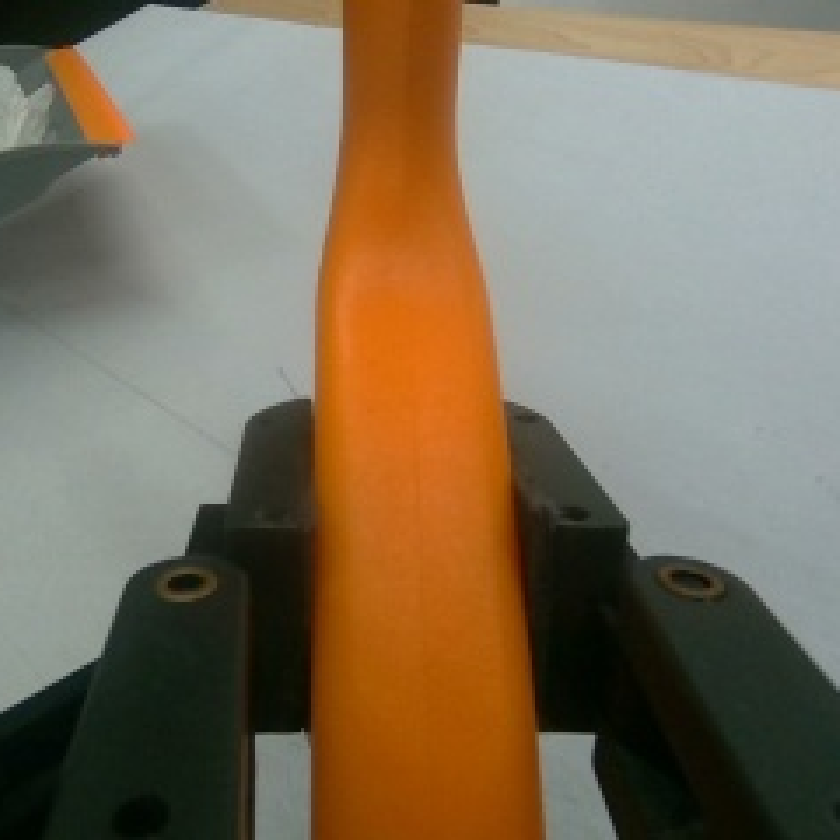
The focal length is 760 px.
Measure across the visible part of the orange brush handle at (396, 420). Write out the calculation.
Real size ≈ 2.1 cm
Opposite edges: (316, 420), (502, 420)
Size in the image = 502 - 316 = 186 px
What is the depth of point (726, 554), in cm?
20.4
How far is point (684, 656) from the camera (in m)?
0.061
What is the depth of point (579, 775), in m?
0.177
